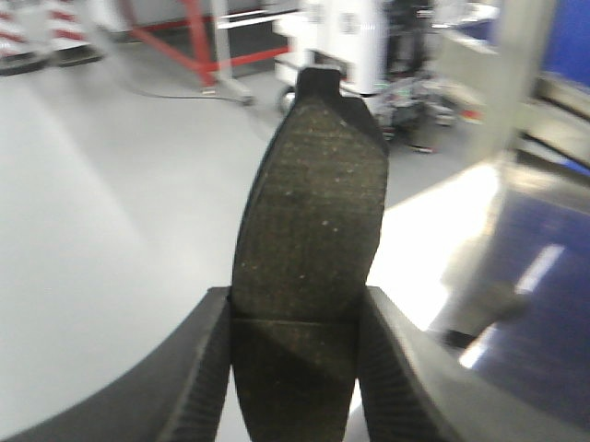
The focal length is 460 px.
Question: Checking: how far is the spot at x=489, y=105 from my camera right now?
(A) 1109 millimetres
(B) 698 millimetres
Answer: (B)

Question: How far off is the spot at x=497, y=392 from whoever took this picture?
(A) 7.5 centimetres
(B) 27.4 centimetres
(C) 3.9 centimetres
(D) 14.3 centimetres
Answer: (A)

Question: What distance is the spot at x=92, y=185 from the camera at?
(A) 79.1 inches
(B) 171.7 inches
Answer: (A)

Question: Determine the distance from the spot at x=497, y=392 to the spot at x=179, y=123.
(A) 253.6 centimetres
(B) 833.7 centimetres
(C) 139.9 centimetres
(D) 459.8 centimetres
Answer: (A)

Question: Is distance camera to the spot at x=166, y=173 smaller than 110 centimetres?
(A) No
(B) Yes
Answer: (A)

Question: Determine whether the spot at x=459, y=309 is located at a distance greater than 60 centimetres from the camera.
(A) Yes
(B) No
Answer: (B)

